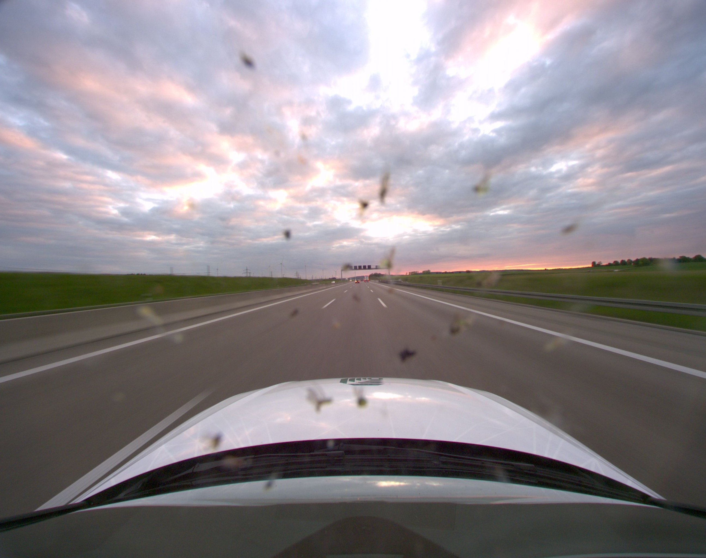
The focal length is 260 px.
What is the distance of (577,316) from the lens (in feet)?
32.0

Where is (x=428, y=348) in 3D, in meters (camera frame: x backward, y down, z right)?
(-5.58, 1.49, 1.48)

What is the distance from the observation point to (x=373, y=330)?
25.4 feet

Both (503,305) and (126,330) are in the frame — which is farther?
(503,305)

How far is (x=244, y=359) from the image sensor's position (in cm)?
512

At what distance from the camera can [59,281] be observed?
27.8 meters

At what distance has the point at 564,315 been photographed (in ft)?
33.5

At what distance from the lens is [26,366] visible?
4821 mm

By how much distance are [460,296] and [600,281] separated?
31.7 ft

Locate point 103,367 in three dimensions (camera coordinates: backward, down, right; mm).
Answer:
(-4710, 1588, -4527)

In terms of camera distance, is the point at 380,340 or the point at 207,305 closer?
the point at 380,340

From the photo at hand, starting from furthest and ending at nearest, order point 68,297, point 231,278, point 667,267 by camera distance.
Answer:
point 231,278 > point 68,297 > point 667,267

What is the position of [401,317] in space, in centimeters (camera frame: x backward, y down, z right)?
(-1036, 157, 169)

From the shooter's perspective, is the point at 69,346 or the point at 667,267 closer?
the point at 69,346

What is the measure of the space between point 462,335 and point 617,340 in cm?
341

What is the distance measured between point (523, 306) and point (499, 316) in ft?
13.3

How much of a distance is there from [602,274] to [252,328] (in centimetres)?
1721

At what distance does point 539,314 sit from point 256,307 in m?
13.8

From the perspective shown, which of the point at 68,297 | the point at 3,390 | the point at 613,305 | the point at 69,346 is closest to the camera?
the point at 3,390

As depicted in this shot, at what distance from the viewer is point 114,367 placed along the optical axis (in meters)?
4.72

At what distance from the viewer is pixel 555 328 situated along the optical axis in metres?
7.71

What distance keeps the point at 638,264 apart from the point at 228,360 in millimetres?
16515

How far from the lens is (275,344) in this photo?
20.7ft
